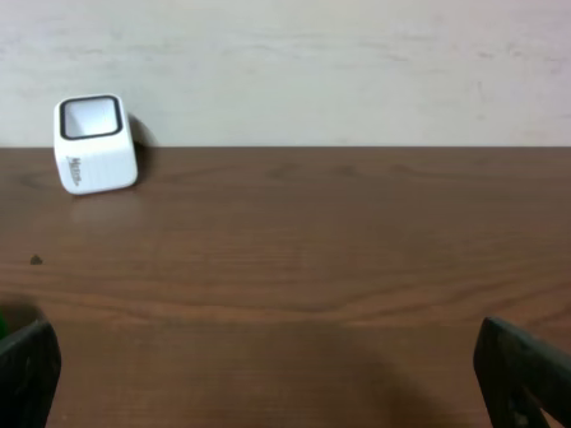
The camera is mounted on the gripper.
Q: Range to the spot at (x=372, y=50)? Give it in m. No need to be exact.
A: 0.53 metres
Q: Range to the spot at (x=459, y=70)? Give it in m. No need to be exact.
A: 0.55 metres
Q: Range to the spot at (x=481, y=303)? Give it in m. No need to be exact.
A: 0.34 metres
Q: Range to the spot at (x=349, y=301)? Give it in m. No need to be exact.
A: 0.34 metres
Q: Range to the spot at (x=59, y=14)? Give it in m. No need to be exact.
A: 0.50 metres
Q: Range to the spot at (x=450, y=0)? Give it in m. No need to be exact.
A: 0.51 metres
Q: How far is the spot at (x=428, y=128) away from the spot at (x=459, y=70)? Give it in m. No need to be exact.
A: 0.08 metres
